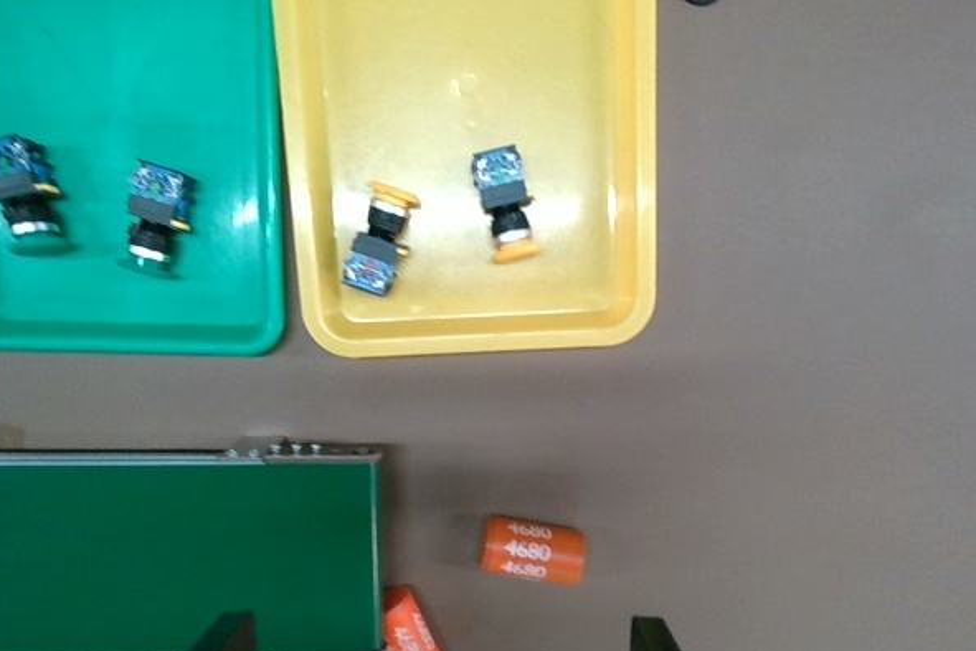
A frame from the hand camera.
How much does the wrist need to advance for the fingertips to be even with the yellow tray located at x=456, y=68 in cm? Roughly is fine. 34 cm more.
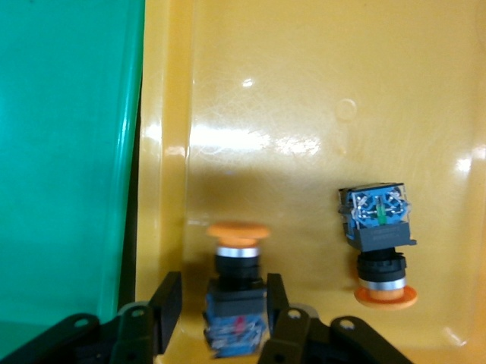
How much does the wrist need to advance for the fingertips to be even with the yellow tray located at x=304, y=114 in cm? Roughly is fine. 5 cm more.
